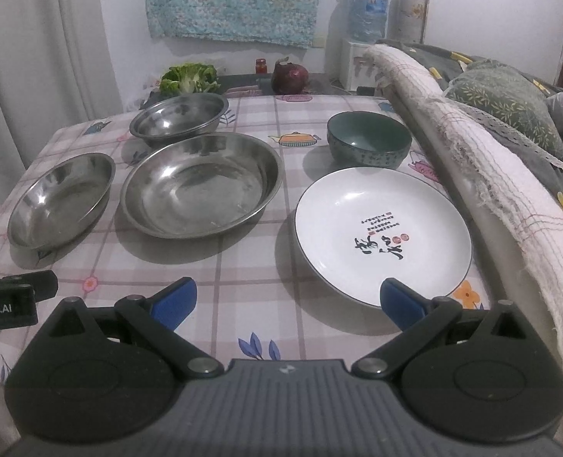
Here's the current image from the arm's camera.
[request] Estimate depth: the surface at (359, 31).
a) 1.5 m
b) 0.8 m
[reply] a)
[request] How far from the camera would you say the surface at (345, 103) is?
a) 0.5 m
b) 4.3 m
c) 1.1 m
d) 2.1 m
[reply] a)
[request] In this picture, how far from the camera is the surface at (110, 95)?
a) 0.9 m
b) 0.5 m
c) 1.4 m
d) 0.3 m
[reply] c)
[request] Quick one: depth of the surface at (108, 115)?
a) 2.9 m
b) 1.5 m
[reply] b)
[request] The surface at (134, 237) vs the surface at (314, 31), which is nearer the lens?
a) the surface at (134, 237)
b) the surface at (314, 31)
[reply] a)
